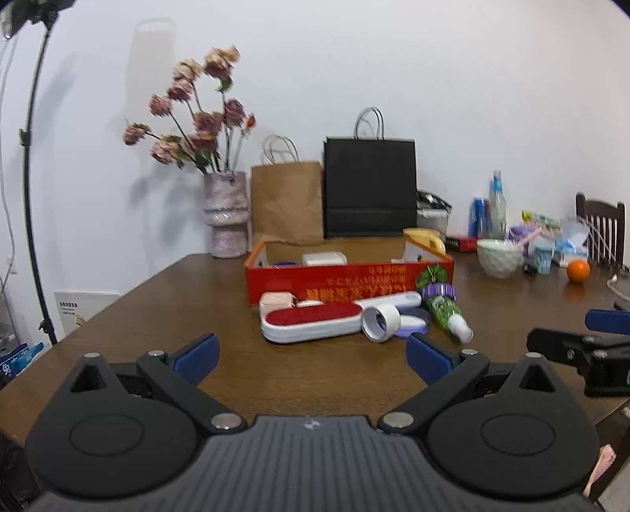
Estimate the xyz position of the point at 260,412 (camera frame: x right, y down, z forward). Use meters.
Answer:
(-0.045, 0.127, 0.225)

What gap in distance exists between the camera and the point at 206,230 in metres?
0.896

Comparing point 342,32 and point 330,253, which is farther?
point 342,32

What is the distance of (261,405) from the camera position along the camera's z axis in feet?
0.760

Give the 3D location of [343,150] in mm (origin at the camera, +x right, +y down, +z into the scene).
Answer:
(79, -300, 747)

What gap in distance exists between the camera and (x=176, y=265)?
0.730 m

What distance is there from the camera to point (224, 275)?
0.634 metres

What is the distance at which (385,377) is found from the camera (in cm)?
26.7

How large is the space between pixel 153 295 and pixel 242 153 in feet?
1.726

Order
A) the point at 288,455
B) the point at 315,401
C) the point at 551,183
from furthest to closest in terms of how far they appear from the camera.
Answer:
1. the point at 551,183
2. the point at 315,401
3. the point at 288,455

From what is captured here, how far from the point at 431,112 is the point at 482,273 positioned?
0.551 metres

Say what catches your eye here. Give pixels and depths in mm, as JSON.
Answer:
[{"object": "red box", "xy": [347, 282], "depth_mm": 428}]

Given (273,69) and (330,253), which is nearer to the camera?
(330,253)

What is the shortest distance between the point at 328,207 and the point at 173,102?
62.3cm

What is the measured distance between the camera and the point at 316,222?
0.808 m

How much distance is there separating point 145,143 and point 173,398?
1020 millimetres

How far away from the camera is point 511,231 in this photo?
70.3cm

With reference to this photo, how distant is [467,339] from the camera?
304mm
